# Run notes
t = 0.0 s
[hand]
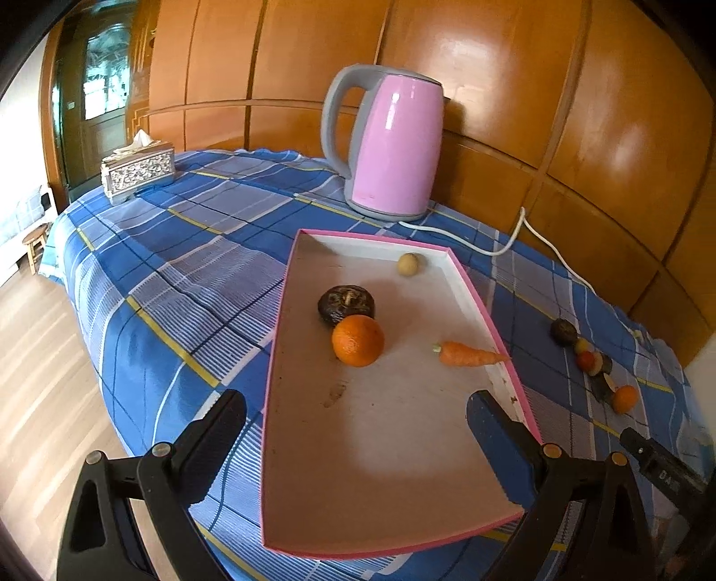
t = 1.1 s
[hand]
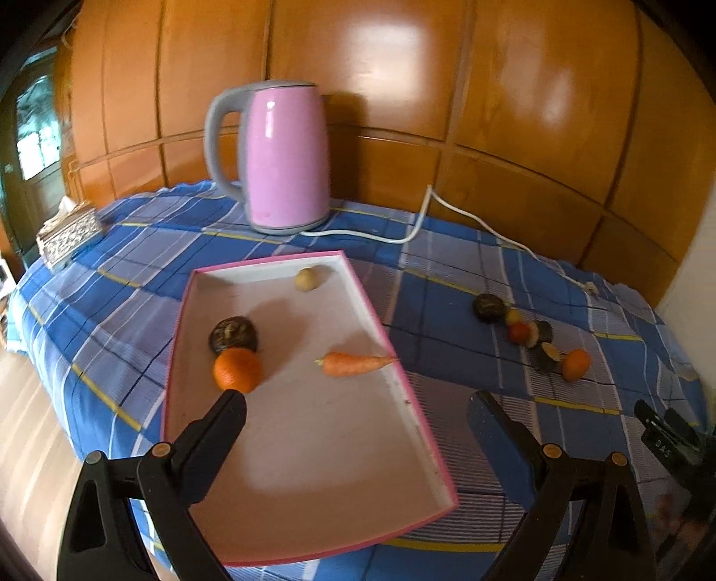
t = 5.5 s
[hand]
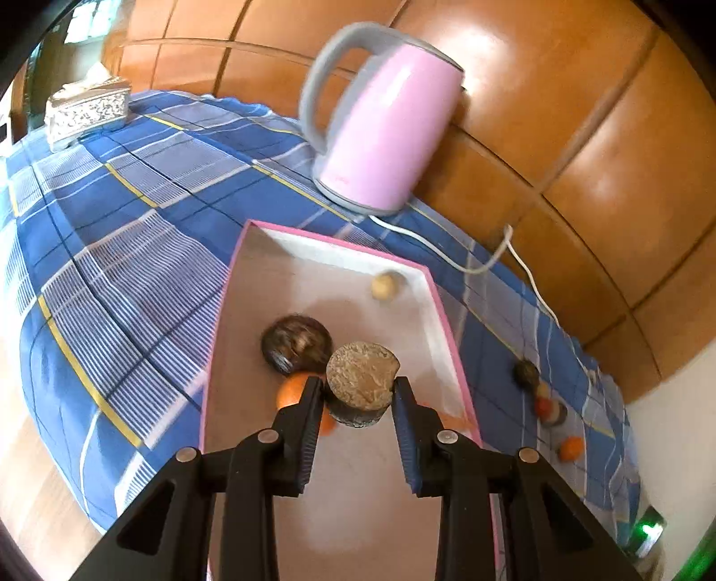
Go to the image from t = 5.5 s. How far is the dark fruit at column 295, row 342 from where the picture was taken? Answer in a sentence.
The depth is 6.7 inches.
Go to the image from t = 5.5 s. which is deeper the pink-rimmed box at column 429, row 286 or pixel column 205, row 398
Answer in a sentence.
The pink-rimmed box at column 429, row 286 is the farther one.
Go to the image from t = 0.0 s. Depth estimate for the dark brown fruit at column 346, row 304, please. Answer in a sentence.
The camera is 8.8 inches from the dark brown fruit at column 346, row 304.
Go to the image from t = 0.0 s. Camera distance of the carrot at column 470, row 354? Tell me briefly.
8.4 inches, roughly.
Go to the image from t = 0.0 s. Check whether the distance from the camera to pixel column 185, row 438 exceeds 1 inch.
yes
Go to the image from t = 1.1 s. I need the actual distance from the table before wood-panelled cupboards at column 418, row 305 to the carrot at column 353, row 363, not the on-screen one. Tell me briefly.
Close to 5.1 inches.
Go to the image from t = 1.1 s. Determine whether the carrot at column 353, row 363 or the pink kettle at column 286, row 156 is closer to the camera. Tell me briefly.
The carrot, I think.
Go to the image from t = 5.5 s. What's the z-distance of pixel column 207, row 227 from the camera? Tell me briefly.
Roughly 9.0 inches.
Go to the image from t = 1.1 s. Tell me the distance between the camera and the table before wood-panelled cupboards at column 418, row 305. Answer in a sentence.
That's 12.5 inches.
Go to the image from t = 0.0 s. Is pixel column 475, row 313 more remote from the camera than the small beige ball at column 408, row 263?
no
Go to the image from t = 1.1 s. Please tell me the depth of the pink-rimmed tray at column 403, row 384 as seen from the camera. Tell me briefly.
Depth: 7.9 inches.
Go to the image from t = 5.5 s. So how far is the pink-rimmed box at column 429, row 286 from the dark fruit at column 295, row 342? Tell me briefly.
Close to 6.1 inches.
